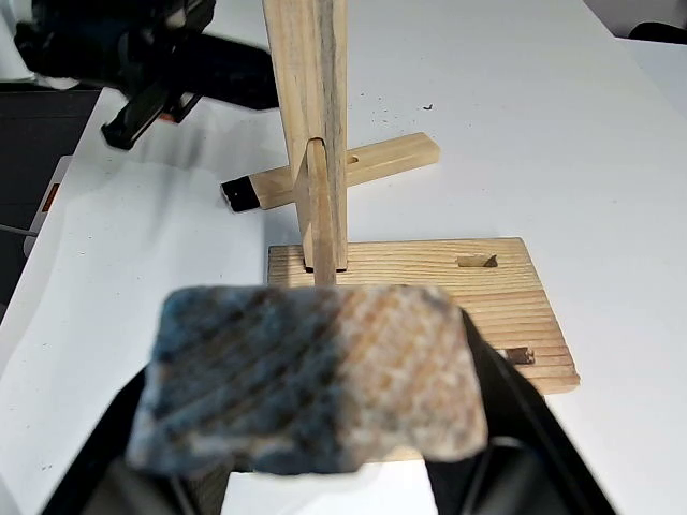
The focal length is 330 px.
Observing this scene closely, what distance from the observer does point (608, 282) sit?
0.303m

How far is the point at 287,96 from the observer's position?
0.447ft

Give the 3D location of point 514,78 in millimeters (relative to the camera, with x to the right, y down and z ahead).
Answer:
(246, -272, 450)

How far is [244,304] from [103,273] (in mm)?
293

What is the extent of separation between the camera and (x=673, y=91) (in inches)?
17.87

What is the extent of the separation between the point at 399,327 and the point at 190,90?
0.190 m

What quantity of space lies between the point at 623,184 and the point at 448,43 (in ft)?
1.027

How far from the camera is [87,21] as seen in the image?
0.515 feet

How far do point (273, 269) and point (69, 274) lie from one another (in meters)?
0.183

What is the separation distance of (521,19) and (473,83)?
0.689 ft

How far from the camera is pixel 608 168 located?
37.4cm

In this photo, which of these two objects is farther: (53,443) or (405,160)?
(405,160)

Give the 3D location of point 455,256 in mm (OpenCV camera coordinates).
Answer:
(95, -15, 259)

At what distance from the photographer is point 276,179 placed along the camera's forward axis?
1.068 ft

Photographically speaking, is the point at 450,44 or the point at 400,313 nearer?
the point at 400,313

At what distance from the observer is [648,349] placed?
0.274 metres

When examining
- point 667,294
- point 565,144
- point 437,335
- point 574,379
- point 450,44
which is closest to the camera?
point 437,335

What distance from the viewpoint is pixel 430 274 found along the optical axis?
9.89 inches

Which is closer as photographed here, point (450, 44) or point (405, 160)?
point (405, 160)

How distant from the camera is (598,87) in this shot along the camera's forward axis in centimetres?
44.9

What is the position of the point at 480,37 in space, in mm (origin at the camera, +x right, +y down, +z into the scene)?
(220, -365, 497)

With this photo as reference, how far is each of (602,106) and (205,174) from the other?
0.511 metres

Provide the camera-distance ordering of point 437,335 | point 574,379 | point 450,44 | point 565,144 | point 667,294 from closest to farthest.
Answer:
point 437,335
point 574,379
point 667,294
point 565,144
point 450,44
